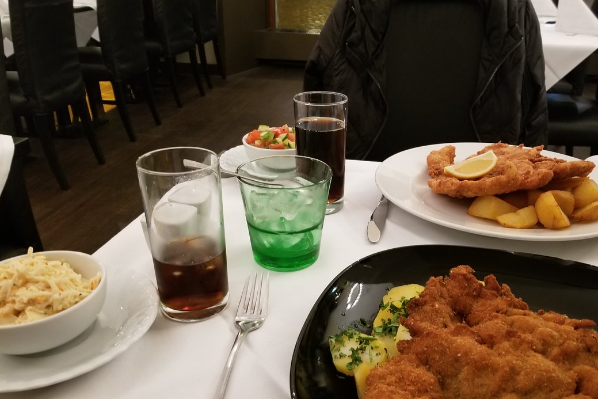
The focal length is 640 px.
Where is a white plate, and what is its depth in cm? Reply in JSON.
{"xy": [454, 215], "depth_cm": 66.7}
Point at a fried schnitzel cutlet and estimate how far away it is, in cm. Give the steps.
Pixel: (503, 171)
Endpoints: (429, 174), (594, 164)
Span in pixels = sqrt((594 - 429)^2 + (174 - 164)^2) = 165 px
Real span ≈ 17.3 cm
Depth = focal length * real span / span in pixels = 640 * 17.3 / 165 = 67.1 cm
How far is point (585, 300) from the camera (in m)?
0.531
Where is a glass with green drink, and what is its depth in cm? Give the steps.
Pixel: (285, 209)
Endpoints: (284, 155), (285, 270)
Span in pixels = sqrt((285 - 284)^2 + (270 - 155)^2) = 115 px
Real span ≈ 10.7 cm
Depth = focal length * real span / span in pixels = 640 * 10.7 / 115 = 59.5 cm
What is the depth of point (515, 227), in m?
0.634
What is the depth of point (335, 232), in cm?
66.7
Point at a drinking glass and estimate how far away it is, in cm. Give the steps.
Pixel: (186, 231)
Endpoints: (175, 148), (197, 319)
Span in pixels = sqrt((197 - 175)^2 + (319 - 148)^2) = 172 px
Real span ≈ 14.1 cm
Depth = focal length * real span / span in pixels = 640 * 14.1 / 172 = 52.5 cm
